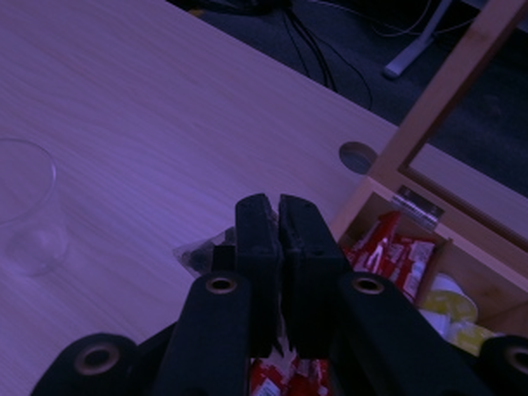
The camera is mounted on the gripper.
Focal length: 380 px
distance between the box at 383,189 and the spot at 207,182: 16.3 cm
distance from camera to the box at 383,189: 31.2 cm
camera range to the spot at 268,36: 165.4 cm
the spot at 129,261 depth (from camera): 30.6 cm
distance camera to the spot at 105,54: 44.4 cm
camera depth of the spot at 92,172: 34.7 cm
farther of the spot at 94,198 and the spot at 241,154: the spot at 241,154
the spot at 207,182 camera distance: 36.8 cm
